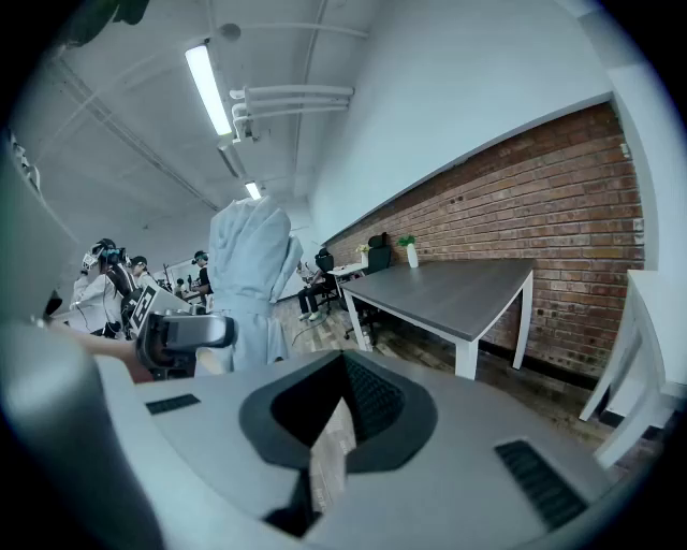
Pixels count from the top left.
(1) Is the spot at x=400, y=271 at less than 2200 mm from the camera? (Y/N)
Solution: Y
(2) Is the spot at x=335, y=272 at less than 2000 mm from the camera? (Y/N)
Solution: N
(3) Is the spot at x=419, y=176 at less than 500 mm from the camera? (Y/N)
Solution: N
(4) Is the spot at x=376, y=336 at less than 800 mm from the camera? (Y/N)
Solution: N
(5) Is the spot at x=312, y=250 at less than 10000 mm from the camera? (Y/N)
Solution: Y
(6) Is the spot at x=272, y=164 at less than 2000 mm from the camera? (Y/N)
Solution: N
